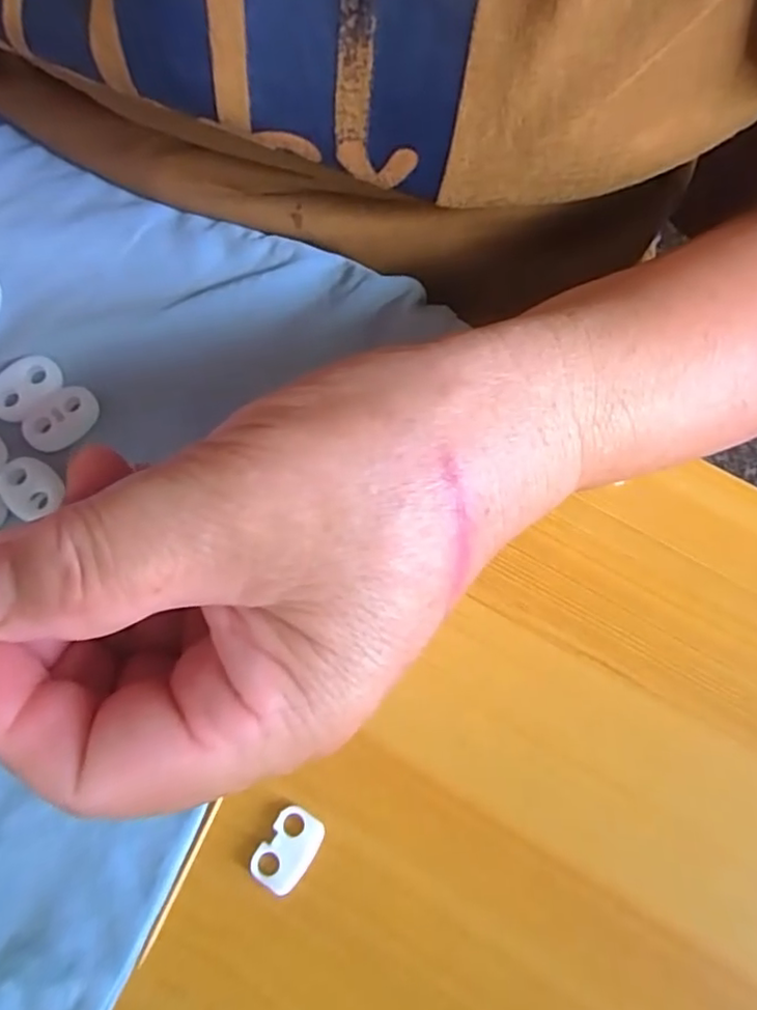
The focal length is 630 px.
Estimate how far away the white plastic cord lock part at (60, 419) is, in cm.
18.5
